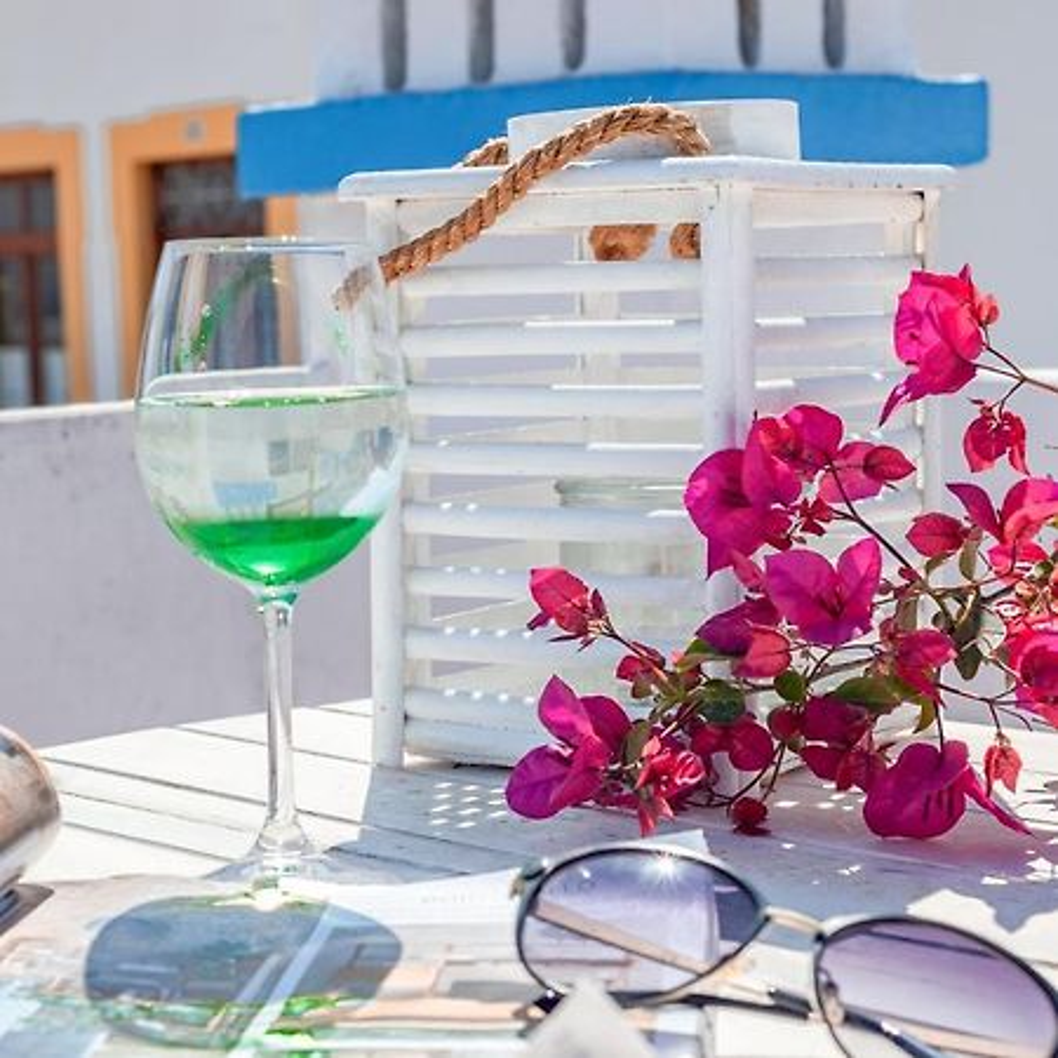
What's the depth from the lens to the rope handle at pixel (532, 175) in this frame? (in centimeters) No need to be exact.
114
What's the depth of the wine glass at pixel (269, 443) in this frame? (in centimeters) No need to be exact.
102
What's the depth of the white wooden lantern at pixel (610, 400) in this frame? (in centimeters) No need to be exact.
117
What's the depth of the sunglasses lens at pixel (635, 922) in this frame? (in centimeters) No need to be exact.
92
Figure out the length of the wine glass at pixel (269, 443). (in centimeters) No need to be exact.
20
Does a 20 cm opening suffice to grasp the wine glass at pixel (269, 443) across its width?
Yes.
